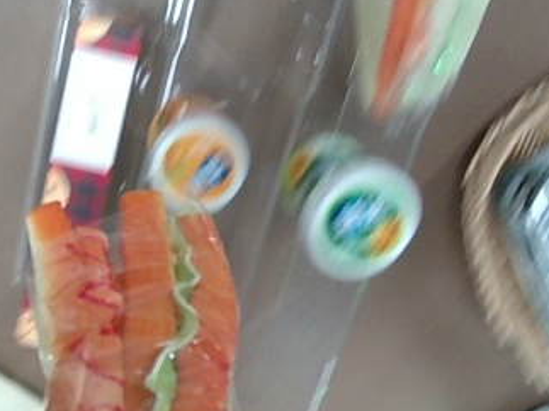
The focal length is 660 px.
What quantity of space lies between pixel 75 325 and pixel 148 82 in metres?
0.40

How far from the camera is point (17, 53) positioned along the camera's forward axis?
49.4cm

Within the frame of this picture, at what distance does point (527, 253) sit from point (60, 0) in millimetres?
424

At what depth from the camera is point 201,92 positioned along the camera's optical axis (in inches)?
20.92

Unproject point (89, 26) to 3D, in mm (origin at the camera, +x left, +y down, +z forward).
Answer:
(115, -111, 397)

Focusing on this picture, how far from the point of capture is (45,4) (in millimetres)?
486

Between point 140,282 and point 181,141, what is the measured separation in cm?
22.1

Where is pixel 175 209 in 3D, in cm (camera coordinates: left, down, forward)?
(3.1, 0.1, 20.2)

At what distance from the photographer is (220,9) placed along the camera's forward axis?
1.683 ft

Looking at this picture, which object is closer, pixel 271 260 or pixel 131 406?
pixel 131 406

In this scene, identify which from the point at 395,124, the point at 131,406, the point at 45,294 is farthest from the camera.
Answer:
the point at 395,124

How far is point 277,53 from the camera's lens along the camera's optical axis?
20.99 inches

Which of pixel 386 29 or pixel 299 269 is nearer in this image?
pixel 386 29

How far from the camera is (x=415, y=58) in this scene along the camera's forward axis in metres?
0.35

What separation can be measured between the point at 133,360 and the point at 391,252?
228mm

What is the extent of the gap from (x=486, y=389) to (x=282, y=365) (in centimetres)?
21.5

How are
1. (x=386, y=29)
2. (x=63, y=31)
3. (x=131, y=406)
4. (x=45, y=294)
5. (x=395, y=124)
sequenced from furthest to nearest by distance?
1. (x=395, y=124)
2. (x=63, y=31)
3. (x=386, y=29)
4. (x=45, y=294)
5. (x=131, y=406)

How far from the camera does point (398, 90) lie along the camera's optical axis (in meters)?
0.38

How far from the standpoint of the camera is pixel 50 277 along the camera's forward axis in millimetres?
154

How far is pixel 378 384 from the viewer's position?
66.6 centimetres

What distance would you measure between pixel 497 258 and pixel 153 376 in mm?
502

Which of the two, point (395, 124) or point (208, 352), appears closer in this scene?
point (208, 352)

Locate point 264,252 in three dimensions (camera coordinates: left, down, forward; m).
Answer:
(0.011, 0.042, 0.591)
